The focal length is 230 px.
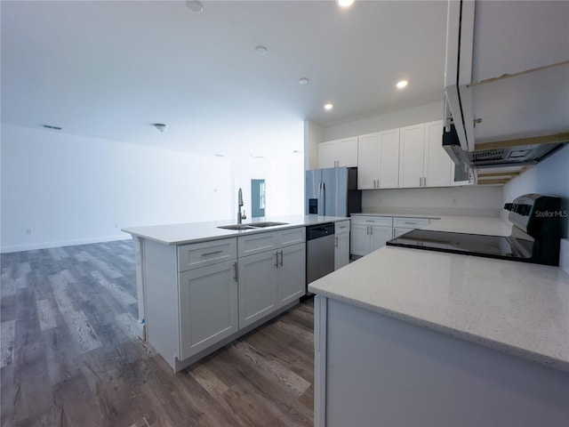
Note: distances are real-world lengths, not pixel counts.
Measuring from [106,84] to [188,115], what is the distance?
1366 mm

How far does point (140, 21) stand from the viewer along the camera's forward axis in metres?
2.09

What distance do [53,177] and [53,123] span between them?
4.62 ft

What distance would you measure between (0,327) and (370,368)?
3244 mm

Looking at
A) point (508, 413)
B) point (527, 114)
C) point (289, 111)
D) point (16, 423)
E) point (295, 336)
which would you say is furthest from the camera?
point (289, 111)

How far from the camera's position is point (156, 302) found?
1741mm

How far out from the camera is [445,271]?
2.81 feet

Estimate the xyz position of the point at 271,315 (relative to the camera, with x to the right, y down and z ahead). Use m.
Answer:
(-0.13, 1.00, 2.25)

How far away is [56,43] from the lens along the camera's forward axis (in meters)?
2.36

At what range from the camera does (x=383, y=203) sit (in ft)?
14.5

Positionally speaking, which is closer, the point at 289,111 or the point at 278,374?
the point at 278,374

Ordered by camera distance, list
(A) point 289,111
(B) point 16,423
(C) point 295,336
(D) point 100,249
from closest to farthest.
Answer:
(B) point 16,423
(C) point 295,336
(A) point 289,111
(D) point 100,249

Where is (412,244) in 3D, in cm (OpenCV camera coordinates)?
(69, 17, 124)

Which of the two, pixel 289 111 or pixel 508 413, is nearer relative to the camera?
pixel 508 413

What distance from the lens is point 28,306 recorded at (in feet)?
8.28

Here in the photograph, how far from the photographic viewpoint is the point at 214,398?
1379mm

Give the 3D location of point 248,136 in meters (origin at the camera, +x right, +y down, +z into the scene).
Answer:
(-0.92, -1.97, 5.89)

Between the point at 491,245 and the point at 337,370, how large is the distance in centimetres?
108

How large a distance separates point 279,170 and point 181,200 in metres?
3.98

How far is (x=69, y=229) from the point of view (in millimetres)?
5637

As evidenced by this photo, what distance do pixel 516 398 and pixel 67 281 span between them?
459cm

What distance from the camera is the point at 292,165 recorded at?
29.9ft

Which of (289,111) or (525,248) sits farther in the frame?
(289,111)
